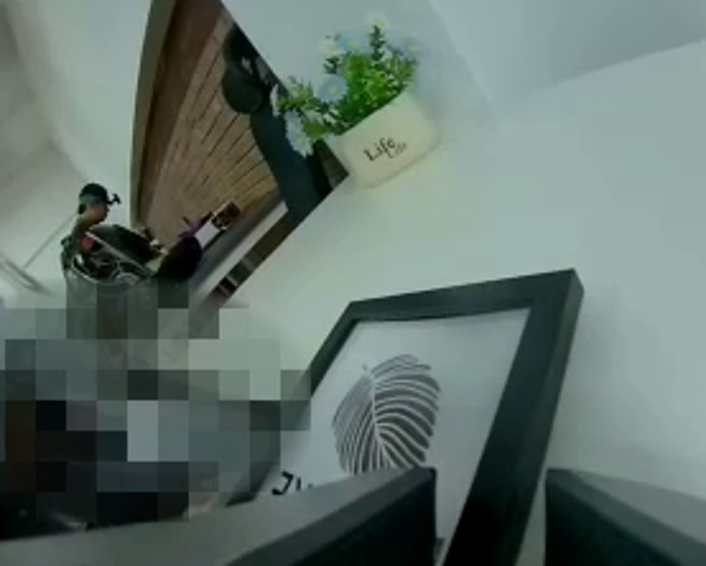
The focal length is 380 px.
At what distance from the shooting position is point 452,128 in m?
0.481

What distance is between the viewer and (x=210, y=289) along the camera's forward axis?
4.436 feet

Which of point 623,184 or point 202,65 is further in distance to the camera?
point 202,65

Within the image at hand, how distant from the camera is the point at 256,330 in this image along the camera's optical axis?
1.341 ft

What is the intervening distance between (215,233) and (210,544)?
1.849m

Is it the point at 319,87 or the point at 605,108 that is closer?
the point at 605,108

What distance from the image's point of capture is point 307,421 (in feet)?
0.610

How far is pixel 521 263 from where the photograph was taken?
0.617 feet

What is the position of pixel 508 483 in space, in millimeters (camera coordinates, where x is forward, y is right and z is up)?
(99, 42, -60)

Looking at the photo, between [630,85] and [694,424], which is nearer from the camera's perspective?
[694,424]

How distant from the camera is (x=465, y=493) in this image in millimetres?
109

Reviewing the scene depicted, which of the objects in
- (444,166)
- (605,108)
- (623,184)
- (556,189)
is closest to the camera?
(623,184)

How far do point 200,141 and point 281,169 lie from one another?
38.84 inches

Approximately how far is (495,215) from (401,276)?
78 mm

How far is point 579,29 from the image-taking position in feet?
1.099

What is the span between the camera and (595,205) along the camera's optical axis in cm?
17.8

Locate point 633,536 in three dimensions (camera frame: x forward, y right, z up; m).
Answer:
(0.050, 0.048, -0.049)

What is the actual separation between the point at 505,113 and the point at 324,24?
33.0 cm

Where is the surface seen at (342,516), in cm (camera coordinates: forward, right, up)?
(7.8, -0.5, -5.0)

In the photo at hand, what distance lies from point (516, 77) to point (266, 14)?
452 mm

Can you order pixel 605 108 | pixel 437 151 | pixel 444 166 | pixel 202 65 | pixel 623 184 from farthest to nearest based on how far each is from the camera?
pixel 202 65
pixel 437 151
pixel 444 166
pixel 605 108
pixel 623 184

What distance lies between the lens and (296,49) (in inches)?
24.87

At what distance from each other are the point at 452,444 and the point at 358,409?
5.0 cm
